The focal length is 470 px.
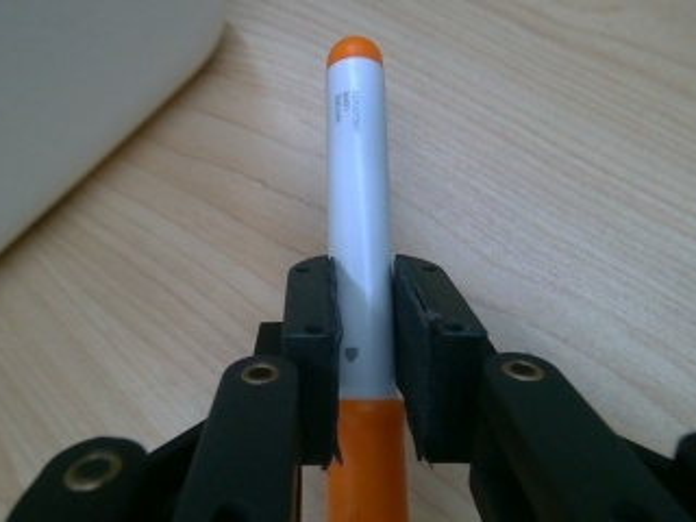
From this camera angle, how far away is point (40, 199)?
0.423ft

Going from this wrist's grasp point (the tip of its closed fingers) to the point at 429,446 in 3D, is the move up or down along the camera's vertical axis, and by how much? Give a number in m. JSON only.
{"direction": "down", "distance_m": 0.023}

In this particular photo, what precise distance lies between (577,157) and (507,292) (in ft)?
0.157

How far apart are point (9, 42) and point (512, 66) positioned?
14.0cm

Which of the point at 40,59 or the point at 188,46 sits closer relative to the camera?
the point at 40,59

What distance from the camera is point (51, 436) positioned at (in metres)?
0.128

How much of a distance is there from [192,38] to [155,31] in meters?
0.014

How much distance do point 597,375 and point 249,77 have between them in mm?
140

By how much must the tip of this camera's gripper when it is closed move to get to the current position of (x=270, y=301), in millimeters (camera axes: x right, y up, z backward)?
(-25, -5, -24)

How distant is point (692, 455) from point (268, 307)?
0.101 meters

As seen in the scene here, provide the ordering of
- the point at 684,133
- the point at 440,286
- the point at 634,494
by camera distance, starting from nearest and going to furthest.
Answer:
the point at 634,494 < the point at 440,286 < the point at 684,133

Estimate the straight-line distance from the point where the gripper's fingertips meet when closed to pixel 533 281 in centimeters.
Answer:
5.3

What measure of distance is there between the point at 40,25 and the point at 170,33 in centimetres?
3.7

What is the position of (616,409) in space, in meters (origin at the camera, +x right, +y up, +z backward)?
(0.068, -0.038, -0.123)

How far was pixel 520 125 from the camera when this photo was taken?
14.9 centimetres

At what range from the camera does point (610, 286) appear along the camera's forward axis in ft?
0.435

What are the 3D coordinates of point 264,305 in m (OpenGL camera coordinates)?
(-0.024, -0.013, -0.136)

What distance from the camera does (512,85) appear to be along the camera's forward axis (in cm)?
15.4

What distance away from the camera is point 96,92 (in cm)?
12.2

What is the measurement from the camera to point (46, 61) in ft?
0.349

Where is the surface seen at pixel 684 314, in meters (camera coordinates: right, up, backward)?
(0.089, -0.014, -0.130)

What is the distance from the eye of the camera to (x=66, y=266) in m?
0.143

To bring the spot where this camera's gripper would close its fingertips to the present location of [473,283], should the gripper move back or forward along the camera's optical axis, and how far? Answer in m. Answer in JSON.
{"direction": "forward", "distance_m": 0.022}

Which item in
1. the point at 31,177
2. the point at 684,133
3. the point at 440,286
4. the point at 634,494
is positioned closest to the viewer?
the point at 634,494

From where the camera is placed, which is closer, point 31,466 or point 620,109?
point 31,466

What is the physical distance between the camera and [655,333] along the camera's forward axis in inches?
5.06
